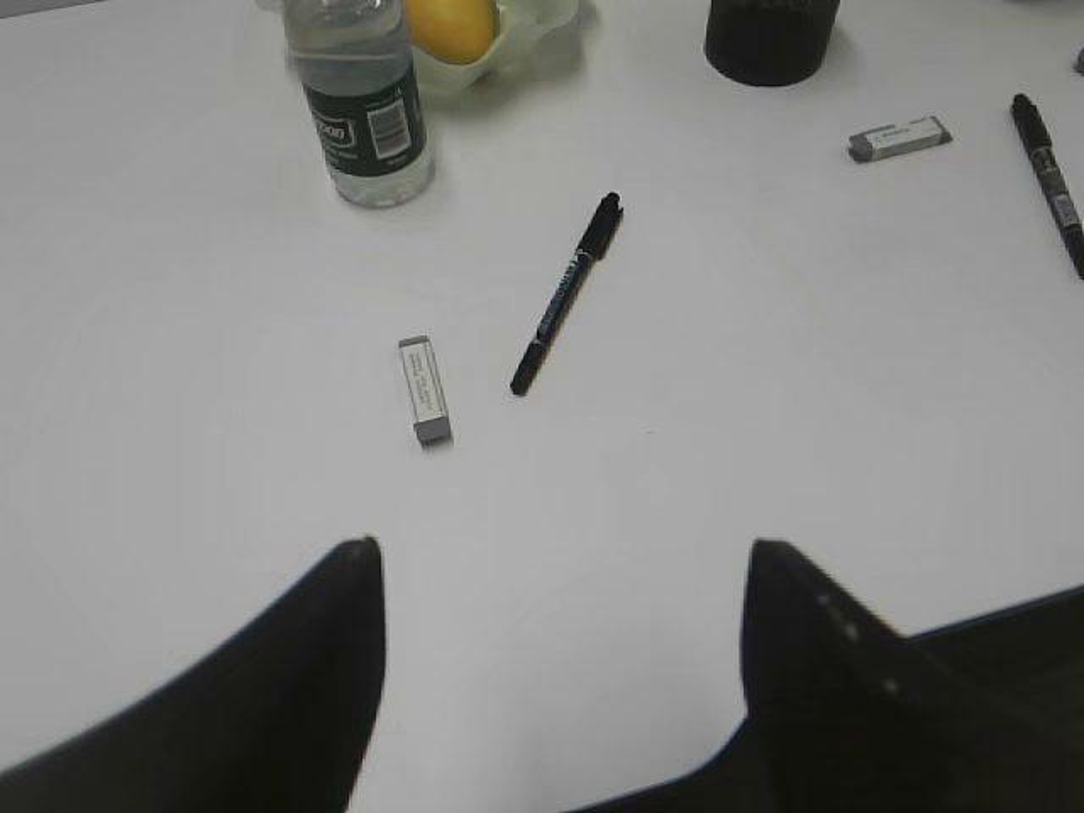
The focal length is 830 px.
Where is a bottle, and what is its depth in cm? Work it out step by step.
Pixel: (351, 55)
Edge pixels: (310, 108), (415, 88)
Size in pixels = sqrt((415 - 310)**2 + (108 - 88)**2) = 107 px
Actual size ~ 5.2 cm
Depth = focal length * actual size / size in pixels = 830 * 5.2 / 107 = 40.3 cm
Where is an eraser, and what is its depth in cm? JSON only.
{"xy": [415, 351], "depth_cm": 39.3}
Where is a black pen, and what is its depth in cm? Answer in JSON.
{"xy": [597, 237], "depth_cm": 43.2}
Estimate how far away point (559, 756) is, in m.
0.30
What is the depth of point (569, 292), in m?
0.41
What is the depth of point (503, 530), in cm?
34.8
